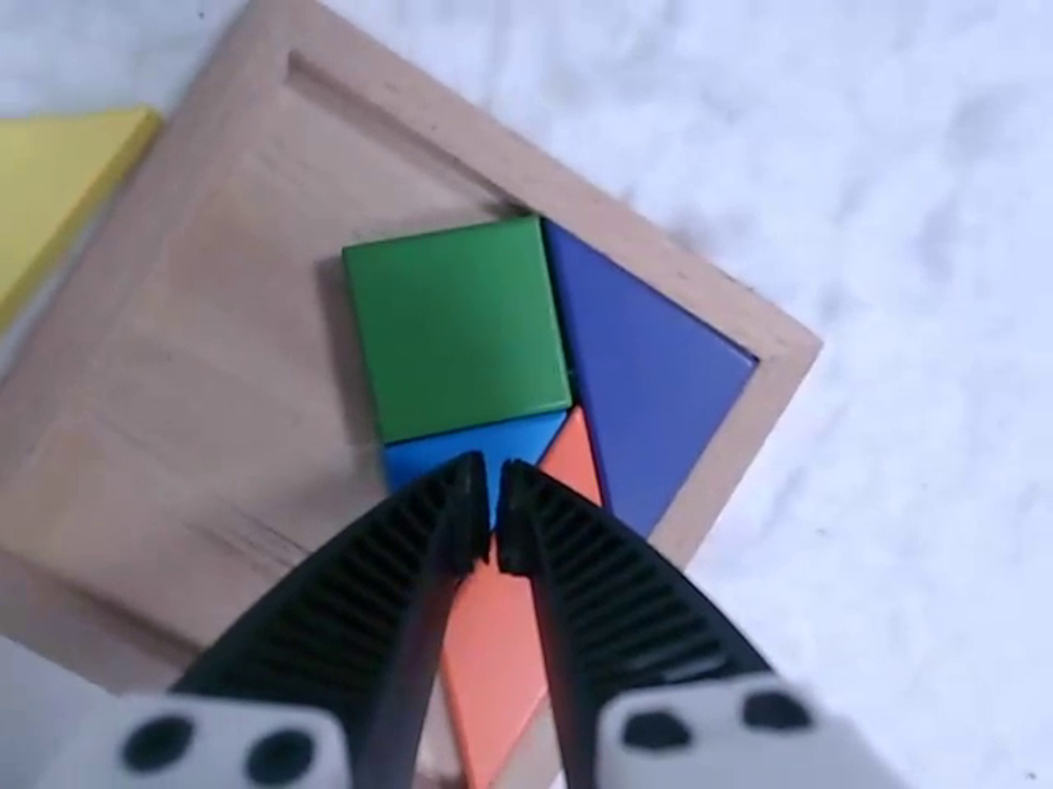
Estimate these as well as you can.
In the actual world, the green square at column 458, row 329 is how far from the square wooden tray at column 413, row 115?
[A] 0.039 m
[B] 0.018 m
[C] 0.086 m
[A]
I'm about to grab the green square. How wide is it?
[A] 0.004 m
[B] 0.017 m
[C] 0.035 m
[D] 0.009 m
[C]
